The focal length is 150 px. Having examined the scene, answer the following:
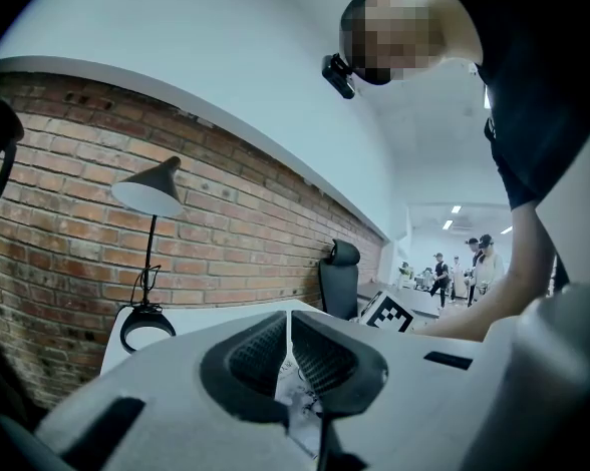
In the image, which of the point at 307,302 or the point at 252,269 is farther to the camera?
the point at 307,302

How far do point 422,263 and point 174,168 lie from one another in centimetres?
670.7

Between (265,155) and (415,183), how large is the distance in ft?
9.172

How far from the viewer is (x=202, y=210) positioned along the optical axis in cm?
49.0

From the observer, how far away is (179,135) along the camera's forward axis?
1.298ft

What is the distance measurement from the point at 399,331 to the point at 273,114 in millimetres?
749

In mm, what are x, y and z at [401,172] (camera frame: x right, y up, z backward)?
(1974, 1155, -2382)

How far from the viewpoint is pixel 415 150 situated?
7.433 feet

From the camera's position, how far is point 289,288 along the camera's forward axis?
32.86 inches

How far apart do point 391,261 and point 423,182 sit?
4.899 feet

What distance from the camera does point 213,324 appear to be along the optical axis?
0.416m

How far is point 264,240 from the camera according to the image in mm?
698

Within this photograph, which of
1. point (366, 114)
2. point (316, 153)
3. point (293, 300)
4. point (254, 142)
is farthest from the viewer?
point (366, 114)

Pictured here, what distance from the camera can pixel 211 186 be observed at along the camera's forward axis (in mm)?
507

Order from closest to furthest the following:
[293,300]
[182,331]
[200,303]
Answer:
[182,331], [200,303], [293,300]

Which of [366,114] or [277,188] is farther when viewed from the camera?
[366,114]

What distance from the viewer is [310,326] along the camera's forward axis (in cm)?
8.3

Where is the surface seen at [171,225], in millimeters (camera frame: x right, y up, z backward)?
(-410, 33, -415)

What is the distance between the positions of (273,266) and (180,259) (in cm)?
42.5

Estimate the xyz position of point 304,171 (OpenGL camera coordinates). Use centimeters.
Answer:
(5.0, 32.5, -74.0)

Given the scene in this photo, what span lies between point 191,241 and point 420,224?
22.759ft

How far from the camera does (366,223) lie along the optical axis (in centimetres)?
153.0

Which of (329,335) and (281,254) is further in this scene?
(281,254)
